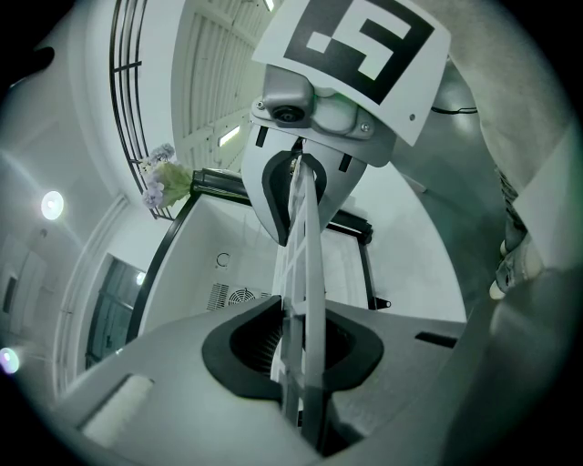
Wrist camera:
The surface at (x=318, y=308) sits 2.5 inches from the camera.
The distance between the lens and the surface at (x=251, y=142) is 3.7 inches.
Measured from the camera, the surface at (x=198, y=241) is 11.7 inches away.
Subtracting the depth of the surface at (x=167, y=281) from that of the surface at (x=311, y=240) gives -3.8 inches.
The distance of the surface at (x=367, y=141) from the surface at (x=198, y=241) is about 14.4 inches.
